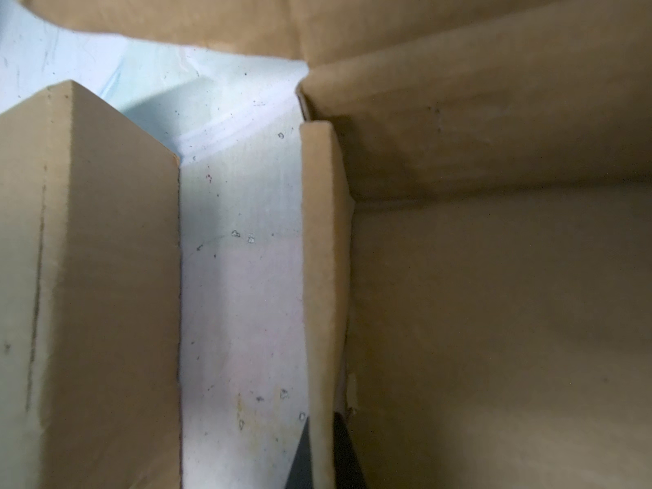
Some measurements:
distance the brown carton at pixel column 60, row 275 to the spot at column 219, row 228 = 60 mm.
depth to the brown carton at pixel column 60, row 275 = 87 mm.
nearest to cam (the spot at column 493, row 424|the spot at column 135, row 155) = The spot at column 493, row 424.
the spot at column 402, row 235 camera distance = 106 mm.
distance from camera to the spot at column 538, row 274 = 92 mm.
